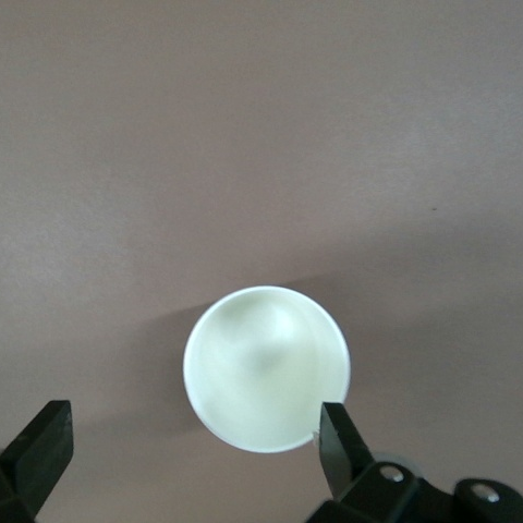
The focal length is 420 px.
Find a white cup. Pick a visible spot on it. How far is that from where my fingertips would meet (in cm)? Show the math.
Where the fingertips would meet: pixel (195, 425), depth ≈ 16.4 cm
White cup: pixel (266, 353), depth ≈ 26.9 cm
Ahead = object depth − fingertip depth = 26.9 − 16.4 = 10.5 cm
Right of the fingertips ≈ 3.8 cm
Down from the fingertips ≈ -0.7 cm
Straight-line distance = √(ahead² + right² + down²) = √(10.5² + 3.8² + (-0.7)²) = 11.2 cm
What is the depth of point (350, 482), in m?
0.114
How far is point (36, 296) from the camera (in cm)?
27.1
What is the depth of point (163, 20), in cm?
27.0
